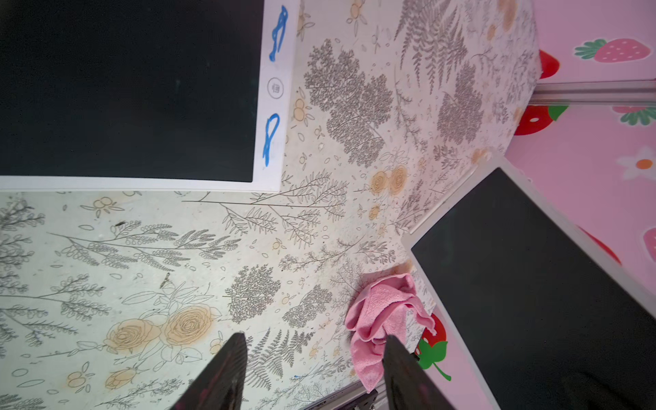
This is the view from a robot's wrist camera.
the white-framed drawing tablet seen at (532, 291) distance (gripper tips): 0.233 meters.
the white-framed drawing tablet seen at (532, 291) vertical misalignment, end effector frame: Down by 0.071 meters.
